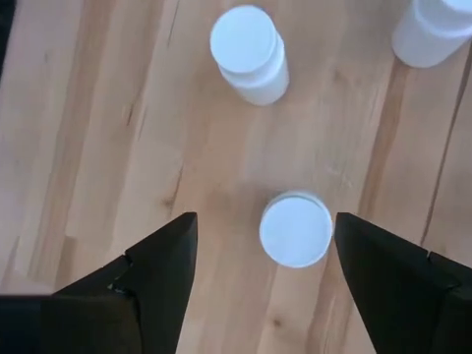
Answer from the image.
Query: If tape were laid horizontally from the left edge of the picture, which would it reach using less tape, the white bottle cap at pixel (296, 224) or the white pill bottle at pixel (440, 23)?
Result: The white bottle cap.
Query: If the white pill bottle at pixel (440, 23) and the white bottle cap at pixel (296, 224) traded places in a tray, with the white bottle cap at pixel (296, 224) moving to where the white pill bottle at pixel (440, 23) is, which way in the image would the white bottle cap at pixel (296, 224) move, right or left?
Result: Right.
